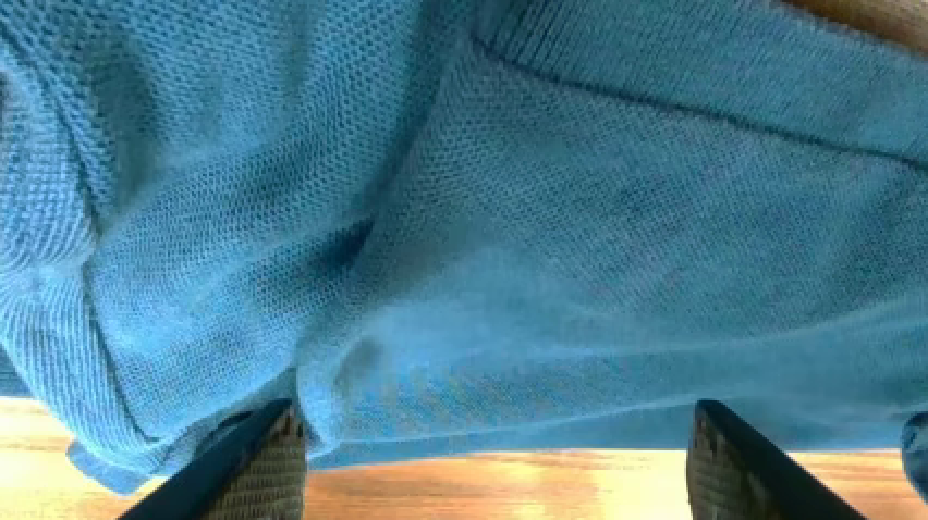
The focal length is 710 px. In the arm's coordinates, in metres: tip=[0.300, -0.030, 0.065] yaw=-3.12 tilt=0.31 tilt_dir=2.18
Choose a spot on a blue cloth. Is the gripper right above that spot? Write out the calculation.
Blue cloth: at (449, 179)
Spot straight below the gripper: (455, 208)
Error right in the picture ≈ 0.000 m
Error up in the picture ≈ 0.006 m
Picture right, in the arm's axes = (cos(yaw), sin(yaw)) = (cos(-3.12), sin(-3.12)) = (-1.000, -0.022)
Picture up, in the arm's axes = (-sin(yaw), cos(yaw)) = (0.022, -1.000)
Move = error right × picture right + error up × picture up = 0.000 × (-1.000, -0.022) + 0.006 × (0.022, -1.000) = (0.000, -0.006) m
Goal = tip + move = (0.300, -0.030) + (0.000, -0.006) = (0.300, -0.036) m
Distance to move = √(0.000² + (-0.006)²) = 0.006 m
Lined up (within 0.02 m)? 0.006 < 0.02, so yes
